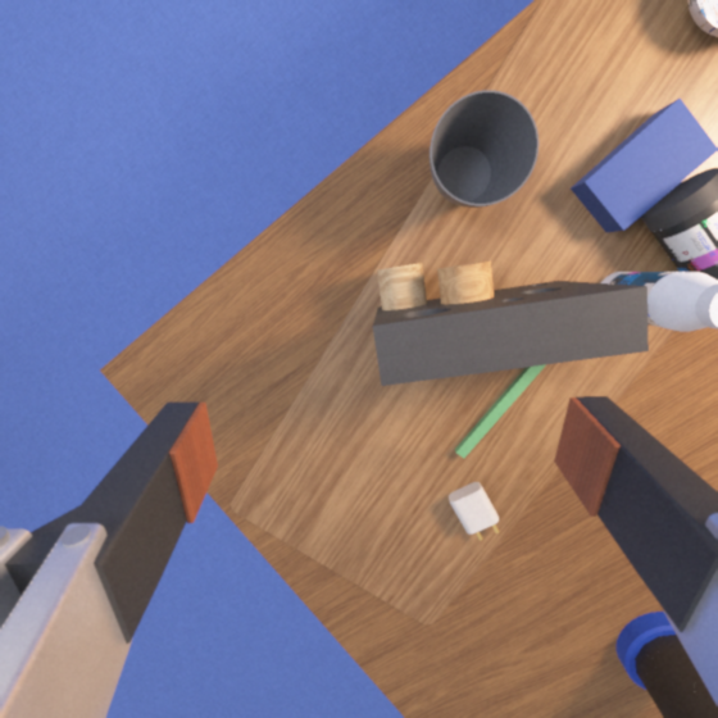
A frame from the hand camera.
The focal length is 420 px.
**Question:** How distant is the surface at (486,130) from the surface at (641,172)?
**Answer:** approx. 13.4 centimeters

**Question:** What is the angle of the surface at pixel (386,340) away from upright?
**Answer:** approx. 90°

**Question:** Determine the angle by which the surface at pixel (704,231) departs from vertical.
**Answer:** approx. 61°

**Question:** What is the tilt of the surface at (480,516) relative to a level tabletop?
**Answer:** approx. 0°

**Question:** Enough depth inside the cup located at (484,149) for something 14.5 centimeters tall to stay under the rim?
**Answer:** no

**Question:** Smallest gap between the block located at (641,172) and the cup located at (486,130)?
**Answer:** approx. 6.5 centimeters

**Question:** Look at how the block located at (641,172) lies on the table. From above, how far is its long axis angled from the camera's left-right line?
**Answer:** approx. 43°

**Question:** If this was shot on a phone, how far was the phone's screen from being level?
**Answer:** approx. 13°

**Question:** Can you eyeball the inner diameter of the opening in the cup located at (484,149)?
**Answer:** approx. 7.4 centimeters

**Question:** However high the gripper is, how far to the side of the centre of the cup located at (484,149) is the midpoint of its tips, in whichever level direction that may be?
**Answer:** approx. 14.9 centimeters

